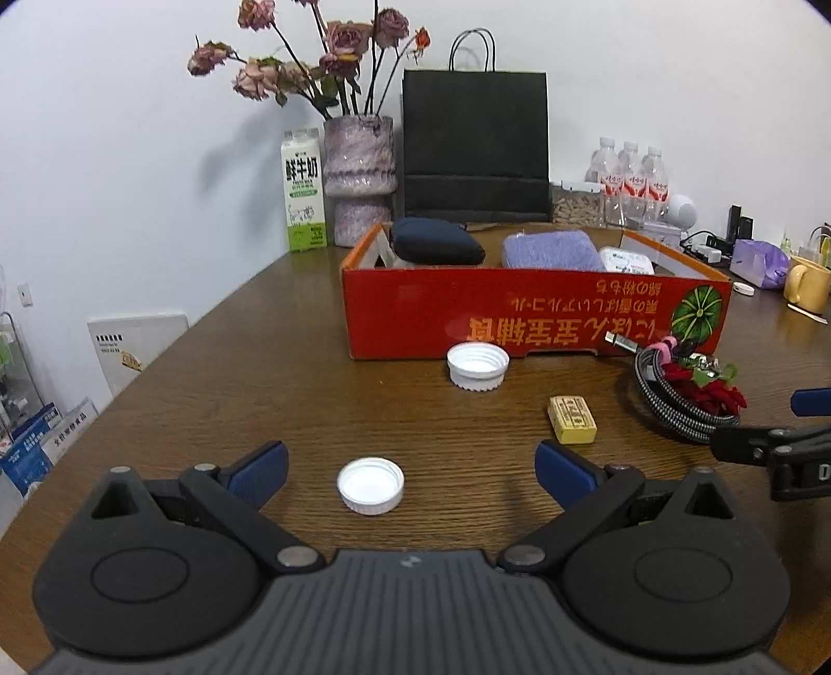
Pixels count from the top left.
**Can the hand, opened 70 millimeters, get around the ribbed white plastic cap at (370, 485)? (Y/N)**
Y

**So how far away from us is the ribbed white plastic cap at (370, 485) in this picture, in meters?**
Approx. 0.172 meters

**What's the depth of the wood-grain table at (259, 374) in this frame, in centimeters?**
Approx. 28.9 centimeters

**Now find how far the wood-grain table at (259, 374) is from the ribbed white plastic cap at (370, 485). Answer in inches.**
Approx. 6.3 inches

